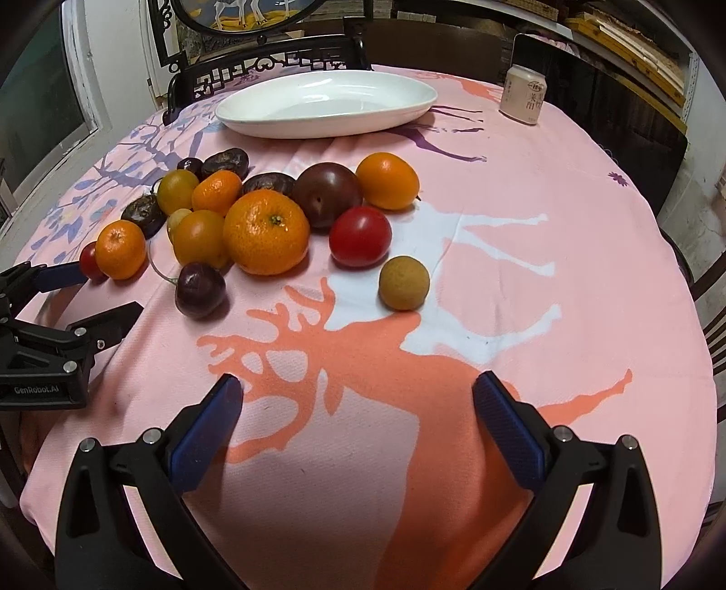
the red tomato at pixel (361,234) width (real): 30 mm
